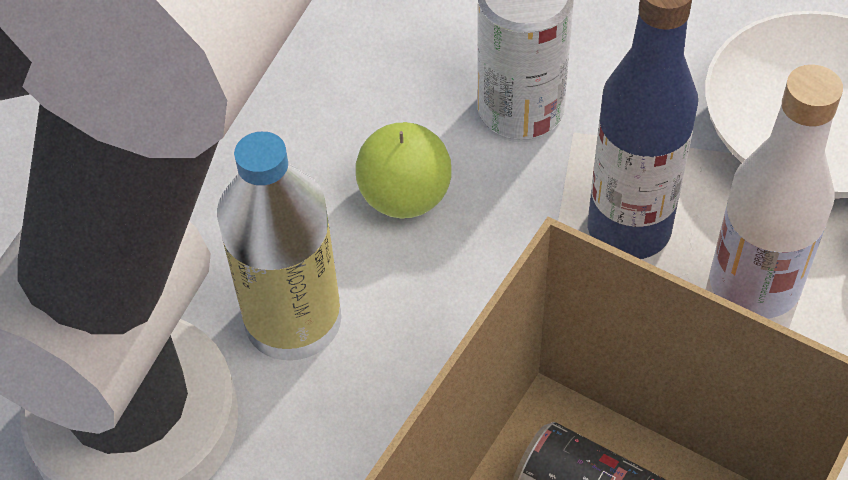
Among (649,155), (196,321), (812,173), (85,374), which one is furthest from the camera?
(196,321)

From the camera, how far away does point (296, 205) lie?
2.696 ft

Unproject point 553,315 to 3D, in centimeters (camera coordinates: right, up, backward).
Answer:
(7.9, -4.6, -85.0)

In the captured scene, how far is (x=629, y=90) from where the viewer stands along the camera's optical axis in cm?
84.7

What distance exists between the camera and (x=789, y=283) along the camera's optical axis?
2.824 ft

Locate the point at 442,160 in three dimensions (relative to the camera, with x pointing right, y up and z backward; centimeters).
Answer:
(1.3, 5.5, -96.1)

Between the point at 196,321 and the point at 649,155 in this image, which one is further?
the point at 196,321

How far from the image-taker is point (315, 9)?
1.118m

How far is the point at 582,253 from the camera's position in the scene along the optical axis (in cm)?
78.3

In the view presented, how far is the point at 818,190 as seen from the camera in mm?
800

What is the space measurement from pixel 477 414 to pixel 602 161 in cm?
19.7

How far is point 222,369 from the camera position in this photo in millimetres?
887

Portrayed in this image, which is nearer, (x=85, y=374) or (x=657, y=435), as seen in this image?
(x=85, y=374)

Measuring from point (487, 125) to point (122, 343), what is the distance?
15.28 inches

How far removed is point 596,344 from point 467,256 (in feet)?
0.513

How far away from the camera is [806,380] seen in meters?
0.754

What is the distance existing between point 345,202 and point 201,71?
0.546 meters

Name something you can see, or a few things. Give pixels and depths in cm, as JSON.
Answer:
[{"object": "bottle", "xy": [644, 134], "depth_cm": 85.8}]
